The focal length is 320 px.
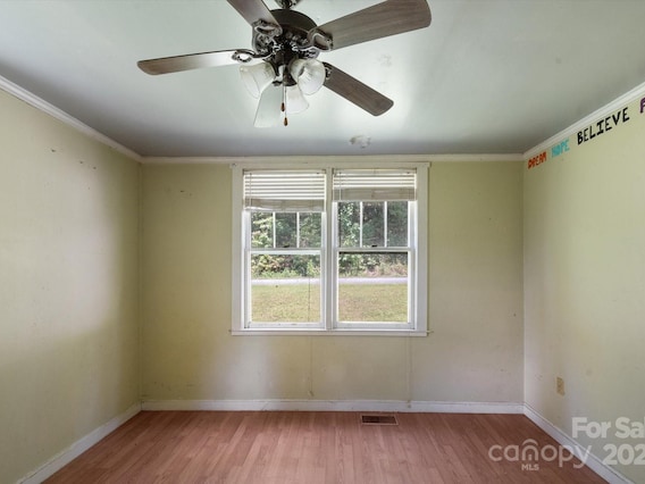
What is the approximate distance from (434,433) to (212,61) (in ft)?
9.62

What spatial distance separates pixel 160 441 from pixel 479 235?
322 centimetres

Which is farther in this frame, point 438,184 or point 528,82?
point 438,184

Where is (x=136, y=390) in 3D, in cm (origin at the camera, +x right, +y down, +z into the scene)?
(-172, 138, 296)

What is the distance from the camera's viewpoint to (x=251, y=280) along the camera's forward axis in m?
3.11

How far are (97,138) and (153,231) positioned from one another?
91 cm

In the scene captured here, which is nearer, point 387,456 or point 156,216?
point 387,456

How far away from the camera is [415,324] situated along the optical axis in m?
2.98

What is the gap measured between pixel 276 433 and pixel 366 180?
7.68 feet

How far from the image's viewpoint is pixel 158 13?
4.08 ft

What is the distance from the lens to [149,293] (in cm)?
304

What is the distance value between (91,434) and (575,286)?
3.74m

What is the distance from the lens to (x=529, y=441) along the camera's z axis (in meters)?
2.46

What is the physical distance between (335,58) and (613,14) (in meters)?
1.11

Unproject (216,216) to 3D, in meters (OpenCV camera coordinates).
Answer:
(-1.01, -0.25, 3.05)

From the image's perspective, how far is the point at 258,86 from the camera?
1183 millimetres

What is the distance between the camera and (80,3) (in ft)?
3.96

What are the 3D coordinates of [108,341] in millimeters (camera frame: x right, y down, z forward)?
(-1745, 810, 2608)

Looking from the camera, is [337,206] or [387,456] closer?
[387,456]

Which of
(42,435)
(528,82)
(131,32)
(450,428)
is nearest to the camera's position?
(131,32)

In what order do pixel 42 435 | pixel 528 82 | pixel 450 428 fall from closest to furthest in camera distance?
pixel 528 82 < pixel 42 435 < pixel 450 428

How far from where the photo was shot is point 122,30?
1.34m

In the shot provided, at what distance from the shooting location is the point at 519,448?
237cm
